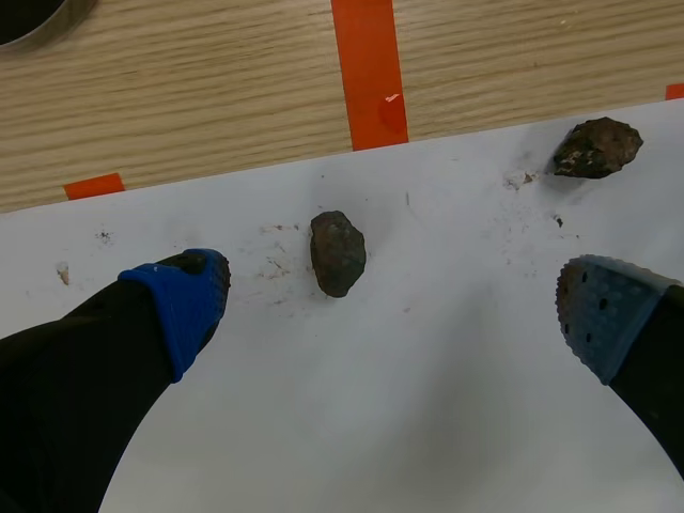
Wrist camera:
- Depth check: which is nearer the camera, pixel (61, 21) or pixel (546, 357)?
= pixel (61, 21)
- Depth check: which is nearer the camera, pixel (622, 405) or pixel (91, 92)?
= pixel (91, 92)
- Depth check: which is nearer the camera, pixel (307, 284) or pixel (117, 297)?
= pixel (117, 297)
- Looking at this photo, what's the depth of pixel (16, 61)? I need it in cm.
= 13.9
